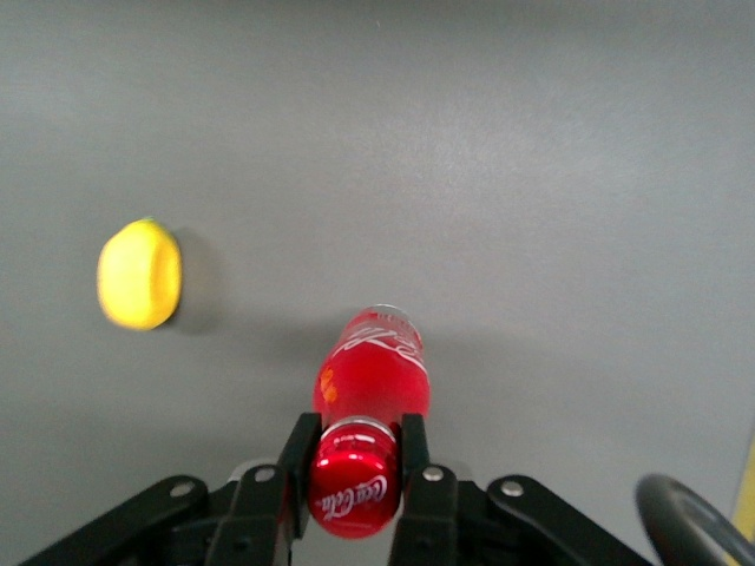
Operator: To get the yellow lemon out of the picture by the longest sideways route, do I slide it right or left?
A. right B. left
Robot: A
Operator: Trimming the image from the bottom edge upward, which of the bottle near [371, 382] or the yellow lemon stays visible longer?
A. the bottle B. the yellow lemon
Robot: B
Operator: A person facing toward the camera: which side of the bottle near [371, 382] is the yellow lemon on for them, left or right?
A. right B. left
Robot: A
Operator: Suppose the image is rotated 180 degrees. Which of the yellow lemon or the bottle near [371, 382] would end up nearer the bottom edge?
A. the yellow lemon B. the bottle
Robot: A
